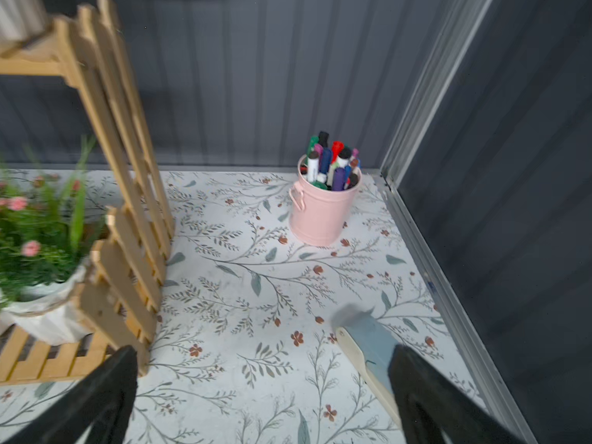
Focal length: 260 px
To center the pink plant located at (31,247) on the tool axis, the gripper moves 24.6 cm left and 5.8 cm down.
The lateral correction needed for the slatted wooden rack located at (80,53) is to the left.
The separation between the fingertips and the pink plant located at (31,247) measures 29.9 cm.
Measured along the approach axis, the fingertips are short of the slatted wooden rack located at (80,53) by 15.3 cm.
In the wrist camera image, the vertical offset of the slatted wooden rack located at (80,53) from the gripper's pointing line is 10.2 cm up.
